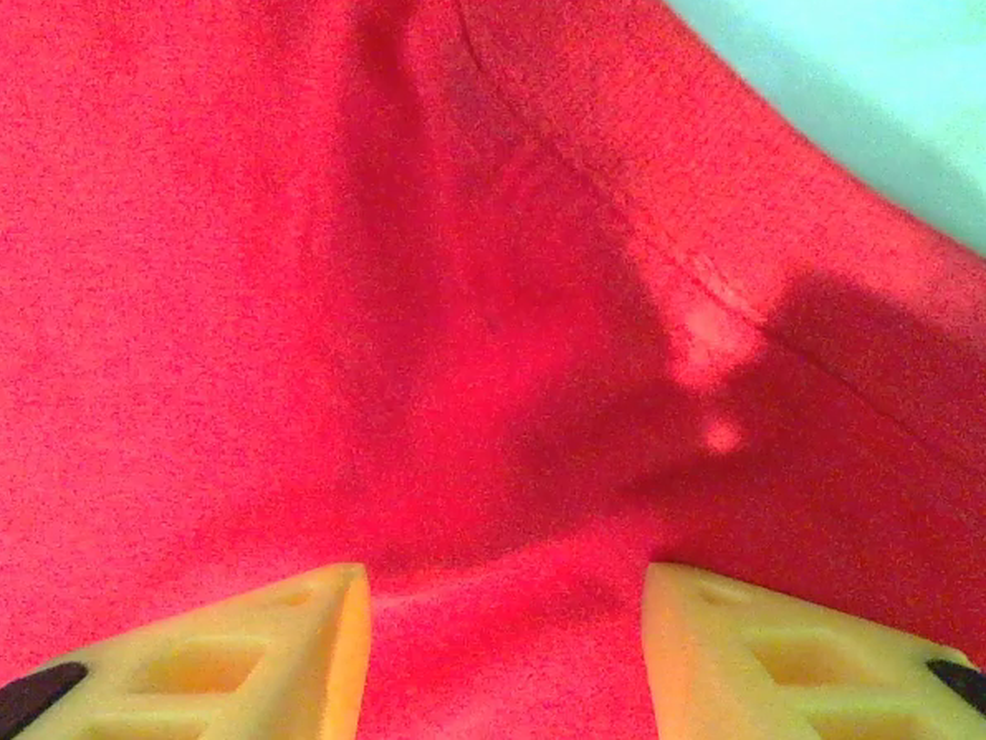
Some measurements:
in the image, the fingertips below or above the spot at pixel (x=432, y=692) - above
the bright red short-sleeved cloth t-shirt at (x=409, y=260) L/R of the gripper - left
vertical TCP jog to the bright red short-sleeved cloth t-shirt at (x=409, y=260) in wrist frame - 4.4 centimetres up
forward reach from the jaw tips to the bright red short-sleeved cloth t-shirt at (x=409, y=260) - 1.8 centimetres
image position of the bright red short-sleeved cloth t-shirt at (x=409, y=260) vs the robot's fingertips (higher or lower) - higher
